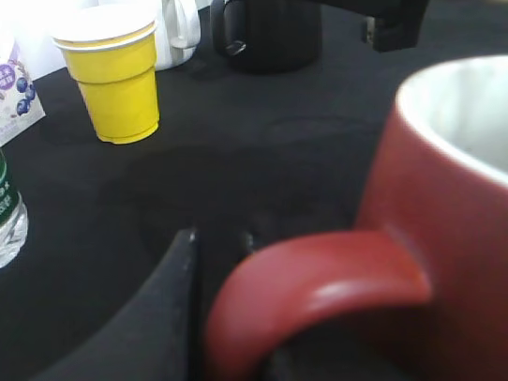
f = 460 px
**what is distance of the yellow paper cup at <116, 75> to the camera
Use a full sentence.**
The yellow paper cup at <116, 75> appears at a camera distance of 301 millimeters.

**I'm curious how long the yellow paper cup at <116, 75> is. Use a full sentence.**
Lengthwise, the yellow paper cup at <116, 75> comes in at around 101 millimeters.

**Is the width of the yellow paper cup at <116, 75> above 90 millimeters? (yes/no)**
no

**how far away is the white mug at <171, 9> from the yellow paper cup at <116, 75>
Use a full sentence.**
The yellow paper cup at <116, 75> and the white mug at <171, 9> sit about 142 millimeters from each other.

